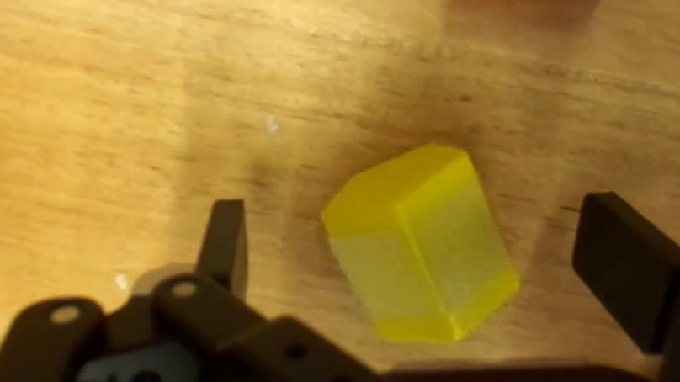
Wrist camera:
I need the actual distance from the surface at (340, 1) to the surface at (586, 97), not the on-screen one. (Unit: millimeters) It's about 71 mm.
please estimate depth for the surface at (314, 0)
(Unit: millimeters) 168 mm from the camera.
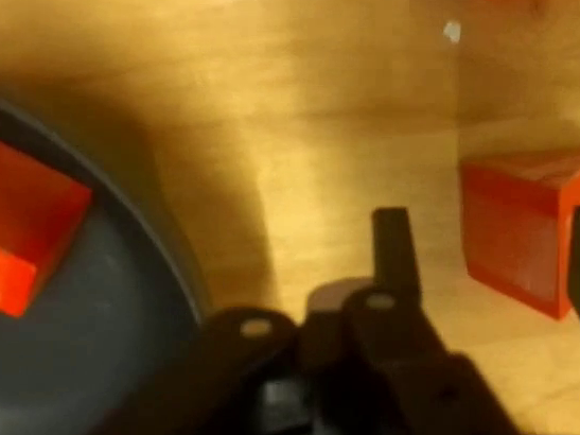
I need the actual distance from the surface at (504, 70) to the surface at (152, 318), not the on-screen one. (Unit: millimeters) It's about 141 mm.
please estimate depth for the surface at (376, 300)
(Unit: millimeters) 124 mm from the camera.
